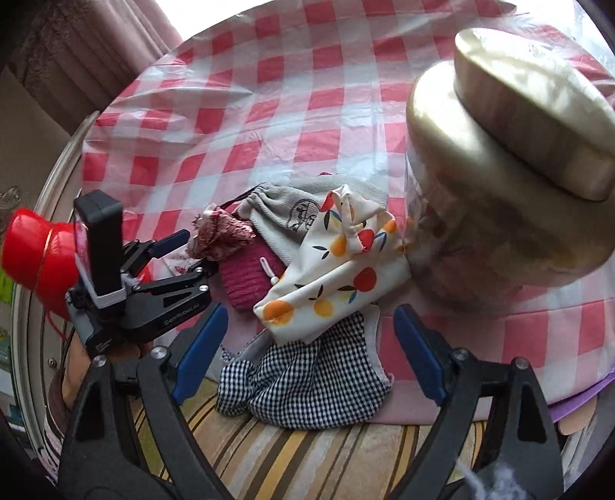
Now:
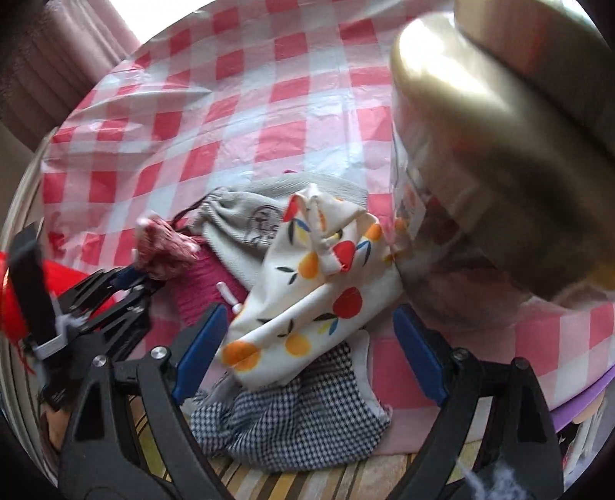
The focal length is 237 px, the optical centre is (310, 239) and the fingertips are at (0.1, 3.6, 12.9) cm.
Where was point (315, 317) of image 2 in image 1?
[339, 287]
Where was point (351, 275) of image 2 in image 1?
[369, 258]
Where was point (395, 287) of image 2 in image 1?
[404, 273]
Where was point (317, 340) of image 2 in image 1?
[339, 306]
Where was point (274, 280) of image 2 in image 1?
[310, 255]
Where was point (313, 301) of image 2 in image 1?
[340, 274]
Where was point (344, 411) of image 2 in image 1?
[354, 373]
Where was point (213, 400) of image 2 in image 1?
[243, 358]
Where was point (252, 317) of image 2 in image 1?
[291, 283]
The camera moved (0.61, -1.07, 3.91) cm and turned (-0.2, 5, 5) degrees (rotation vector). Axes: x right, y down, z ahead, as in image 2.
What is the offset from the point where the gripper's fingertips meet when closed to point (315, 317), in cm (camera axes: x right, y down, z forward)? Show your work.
In image 1: (339, 287)
Lens distortion: small
With the camera's turn undone = (339, 287) rotated by (0.2, -5, -5) degrees = (322, 284)
Disparity in y = 284 - 317 = -33 px
Pixels from centre = 284 - 239 = 45 px
Depth = (focal length * move down - pixels from centre * move ahead) / disparity = (237 * (-1.07) - 45 * 3.91) / (-33) = (-253.59 - 175.95) / (-33) = -429.54 / (-33) = 13.0 cm
Right of the camera = (x - centre x) * depth / focal length = (315 - 310) * 13.0 / 237 = 0.3 cm
Down from the camera = (y - centre y) * depth / focal length = (317 - 239) * 13.0 / 237 = 4.3 cm
Offset = (right, down, depth) - fingertips = (0.3, 4.3, 13.0) - (0.1, 3.6, 12.9) = (0.2, 0.7, 0.1) cm
Would the fingertips close on that exact spot? yes
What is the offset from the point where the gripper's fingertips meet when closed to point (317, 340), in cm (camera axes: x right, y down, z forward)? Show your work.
In image 1: (339, 306)
Lens distortion: too large to triangulate
Estimated depth: about 12.0 cm
Right of the camera: about 0.3 cm
Down from the camera: about 5.4 cm
Offset = (right, down, depth) - fingertips = (0.3, 5.4, 12.0) - (0.1, 3.6, 12.9) = (0.2, 1.8, -0.9) cm
Would the fingertips close on that exact spot? maybe
